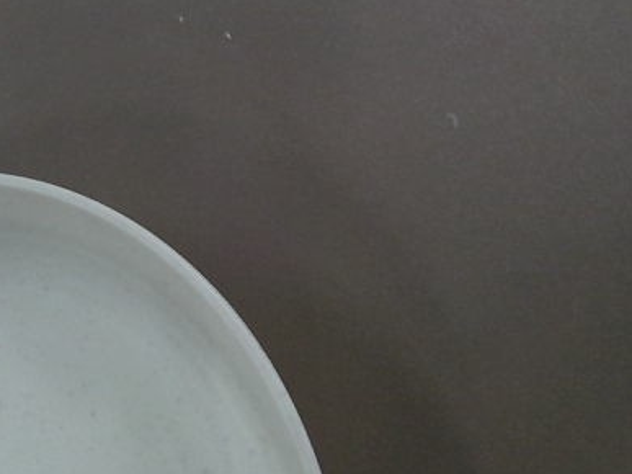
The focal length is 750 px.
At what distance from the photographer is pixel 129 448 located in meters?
0.190

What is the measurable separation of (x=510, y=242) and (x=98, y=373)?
0.108 meters

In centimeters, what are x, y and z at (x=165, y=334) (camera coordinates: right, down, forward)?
(-3.8, 2.5, 18.9)

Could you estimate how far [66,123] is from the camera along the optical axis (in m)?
0.208

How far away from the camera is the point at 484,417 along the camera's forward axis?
18.1 centimetres

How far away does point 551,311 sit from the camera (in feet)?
0.594

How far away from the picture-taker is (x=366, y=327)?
0.188 metres

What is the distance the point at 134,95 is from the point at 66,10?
35 millimetres

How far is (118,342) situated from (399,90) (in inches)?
3.80

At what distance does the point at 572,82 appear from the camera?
18.5 cm

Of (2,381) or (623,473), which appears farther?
(2,381)

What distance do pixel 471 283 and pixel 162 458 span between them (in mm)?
88

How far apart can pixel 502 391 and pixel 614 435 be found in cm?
2.5

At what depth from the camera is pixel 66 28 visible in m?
0.211

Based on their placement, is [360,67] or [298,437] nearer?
[298,437]

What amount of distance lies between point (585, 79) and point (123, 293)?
0.410 ft

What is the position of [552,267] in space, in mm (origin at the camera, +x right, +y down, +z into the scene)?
(55, 7, 182)

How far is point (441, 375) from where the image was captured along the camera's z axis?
184 millimetres

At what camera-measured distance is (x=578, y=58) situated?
18.6 centimetres

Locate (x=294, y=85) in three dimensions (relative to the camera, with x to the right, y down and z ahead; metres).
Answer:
(-0.006, -0.040, 0.197)
